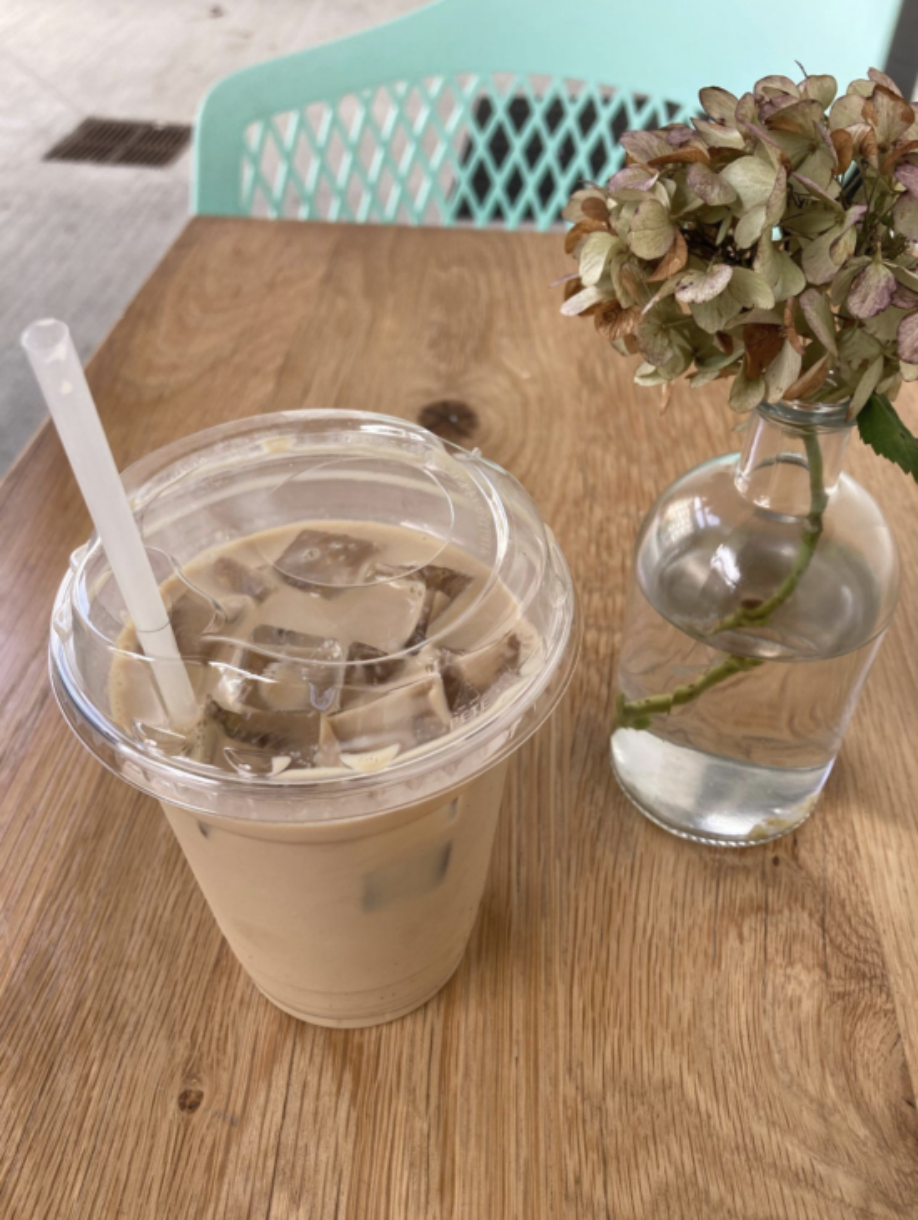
Between the white straw at (109, 506) and the flower stem at (740, 616), the greater distance from the camera belongs to the flower stem.
For the ice cube at (388, 721) versus the clear glass bottle vase at (751, 631), the deeper object is the clear glass bottle vase.
The range offset of the spot at (773, 818) beyond the clear plastic lid at (322, 621) is 2.5 in.
The image puts the spot at (576, 868) at a depth of 15.6 in.
In this image, the depth of the spot at (855, 770) is roughly 16.6 in.
In camera coordinates, the spot at (716, 705) has a depth of 15.3 in.
